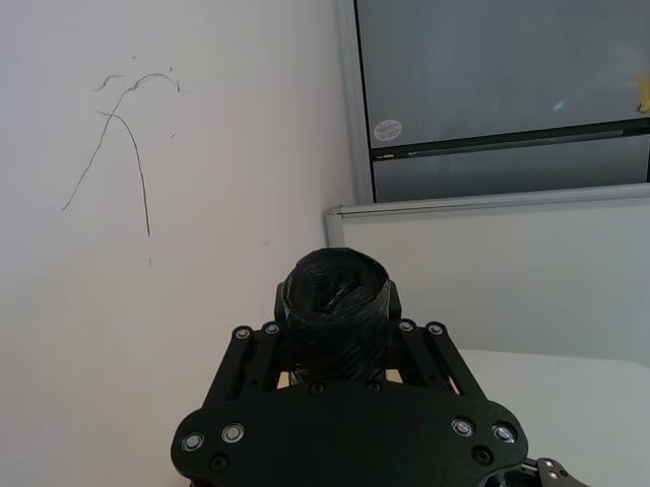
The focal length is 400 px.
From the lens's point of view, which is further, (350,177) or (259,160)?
(350,177)

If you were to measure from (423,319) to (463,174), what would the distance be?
45.8 centimetres

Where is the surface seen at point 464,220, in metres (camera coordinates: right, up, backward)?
(0.282, 0.049, -0.801)

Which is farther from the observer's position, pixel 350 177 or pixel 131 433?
pixel 350 177

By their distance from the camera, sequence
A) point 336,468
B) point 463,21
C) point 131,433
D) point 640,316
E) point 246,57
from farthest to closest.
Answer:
point 463,21 > point 640,316 > point 246,57 > point 131,433 > point 336,468

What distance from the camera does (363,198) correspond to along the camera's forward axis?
46.69 inches

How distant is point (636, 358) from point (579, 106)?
1.987 feet

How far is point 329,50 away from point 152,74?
0.711 meters

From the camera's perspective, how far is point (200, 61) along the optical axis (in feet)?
1.407

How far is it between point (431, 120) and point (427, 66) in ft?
0.458

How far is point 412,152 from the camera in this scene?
1.127m

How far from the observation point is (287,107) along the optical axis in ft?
2.269

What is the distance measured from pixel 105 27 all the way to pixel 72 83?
0.194ft

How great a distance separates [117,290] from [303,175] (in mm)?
480

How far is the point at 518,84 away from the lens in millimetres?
1007

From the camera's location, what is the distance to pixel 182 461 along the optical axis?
0.326ft

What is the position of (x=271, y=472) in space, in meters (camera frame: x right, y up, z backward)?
(-0.013, -0.054, -0.095)

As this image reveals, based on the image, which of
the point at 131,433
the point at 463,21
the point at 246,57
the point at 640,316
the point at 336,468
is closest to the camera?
the point at 336,468

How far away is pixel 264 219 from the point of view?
23.47 inches

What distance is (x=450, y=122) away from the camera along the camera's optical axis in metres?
1.081

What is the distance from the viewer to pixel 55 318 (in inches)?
11.11

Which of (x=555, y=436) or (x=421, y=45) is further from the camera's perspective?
(x=421, y=45)

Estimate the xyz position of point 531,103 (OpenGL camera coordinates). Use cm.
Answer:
(52.9, 36.0, -101.0)
